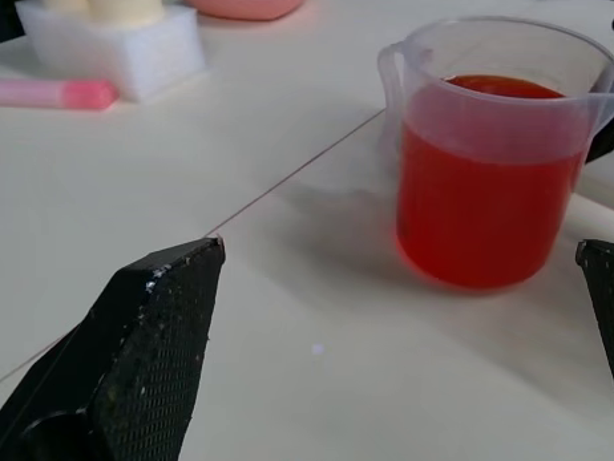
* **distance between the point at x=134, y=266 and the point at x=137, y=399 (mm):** 20
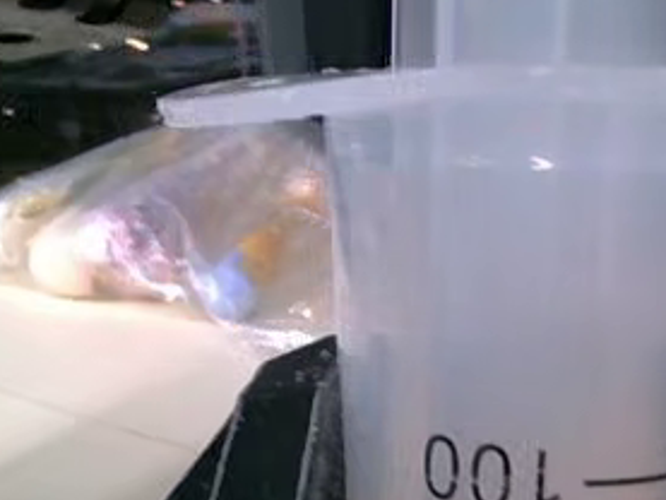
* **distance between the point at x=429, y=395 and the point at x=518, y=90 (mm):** 23
